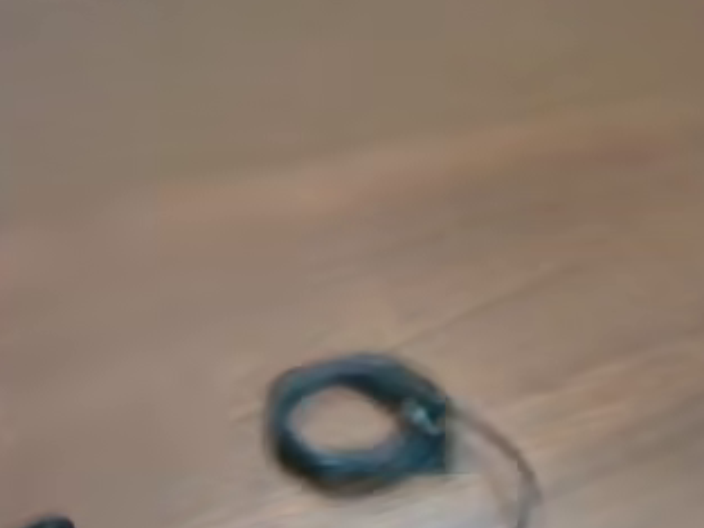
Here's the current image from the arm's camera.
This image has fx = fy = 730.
The camera depth at pixel column 612, row 430 is 53 cm.
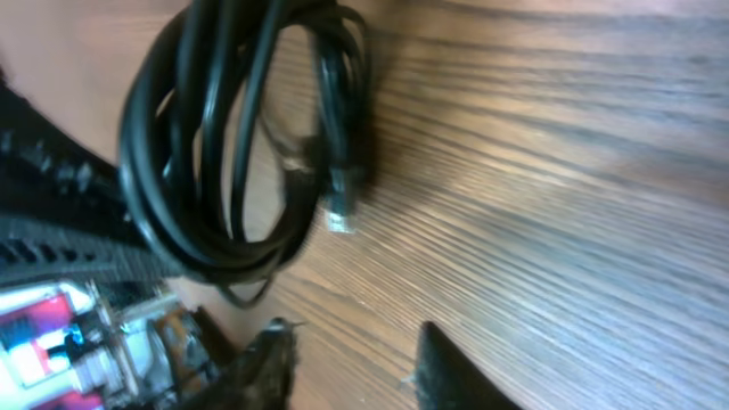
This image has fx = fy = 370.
The camera depth at pixel column 95, row 120 is 68 cm.
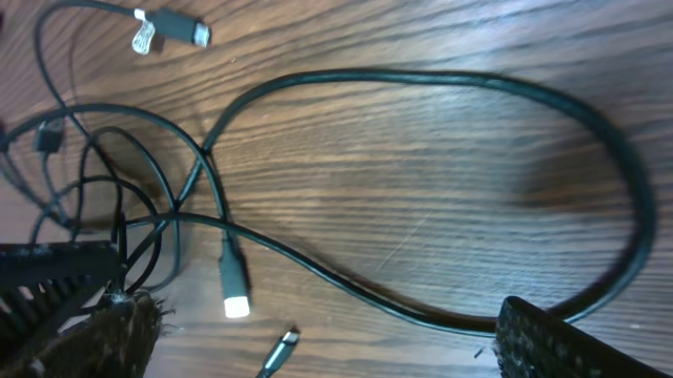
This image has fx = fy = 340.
The camera depth at pixel column 445, row 146 is 13 cm.
